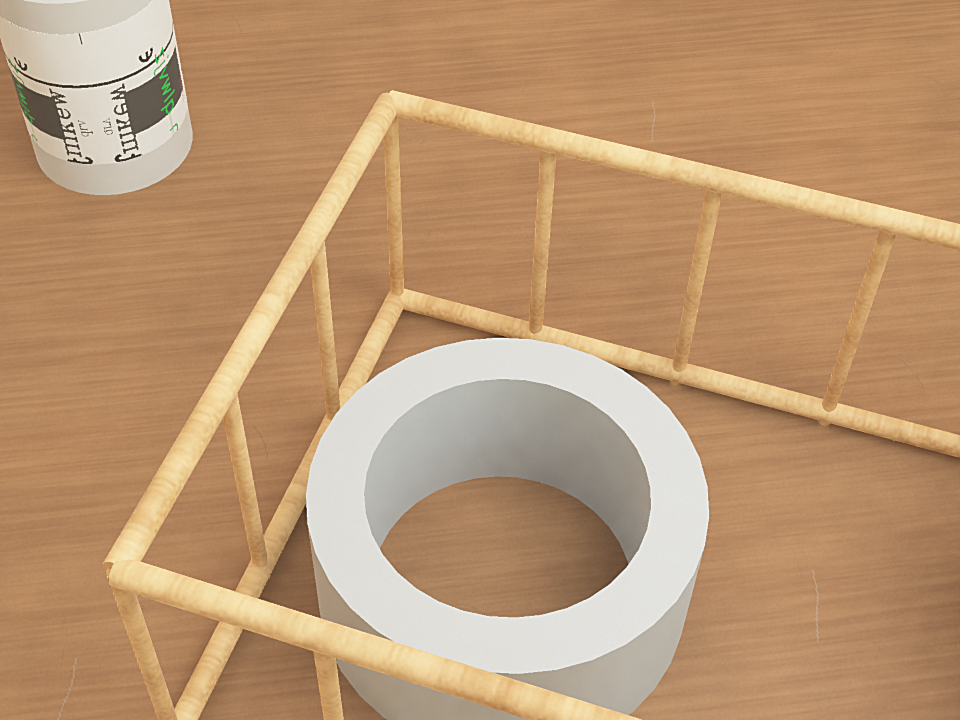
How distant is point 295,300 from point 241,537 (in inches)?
3.75

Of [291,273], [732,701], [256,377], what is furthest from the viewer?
[256,377]

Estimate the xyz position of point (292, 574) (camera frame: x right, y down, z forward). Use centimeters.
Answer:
(-5.5, 6.3, 41.2)

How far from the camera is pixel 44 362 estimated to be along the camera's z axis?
0.46 m

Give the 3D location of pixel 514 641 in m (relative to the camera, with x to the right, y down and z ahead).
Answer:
(0.008, 0.069, 0.346)

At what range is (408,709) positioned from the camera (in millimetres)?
370

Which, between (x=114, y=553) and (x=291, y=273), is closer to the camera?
(x=114, y=553)

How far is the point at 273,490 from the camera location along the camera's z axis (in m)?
0.43

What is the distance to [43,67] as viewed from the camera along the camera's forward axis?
468mm

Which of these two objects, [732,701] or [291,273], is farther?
[732,701]

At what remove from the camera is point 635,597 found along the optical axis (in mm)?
354

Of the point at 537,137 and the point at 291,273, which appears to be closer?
the point at 291,273

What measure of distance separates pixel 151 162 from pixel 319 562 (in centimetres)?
20.7

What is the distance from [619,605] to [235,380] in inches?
4.34

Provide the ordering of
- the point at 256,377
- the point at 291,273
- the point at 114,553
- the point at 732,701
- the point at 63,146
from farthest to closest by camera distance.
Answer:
the point at 63,146, the point at 256,377, the point at 732,701, the point at 291,273, the point at 114,553

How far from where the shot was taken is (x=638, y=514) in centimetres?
39.5

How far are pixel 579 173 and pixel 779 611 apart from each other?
19.0 cm

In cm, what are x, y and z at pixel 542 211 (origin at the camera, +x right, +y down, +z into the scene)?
(1.9, -4.4, 42.0)

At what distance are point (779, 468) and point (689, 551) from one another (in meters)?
0.09

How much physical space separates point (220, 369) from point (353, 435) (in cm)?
5.4

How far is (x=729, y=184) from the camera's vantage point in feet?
1.27

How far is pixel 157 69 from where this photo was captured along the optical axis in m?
0.48

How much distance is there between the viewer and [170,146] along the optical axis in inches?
20.14
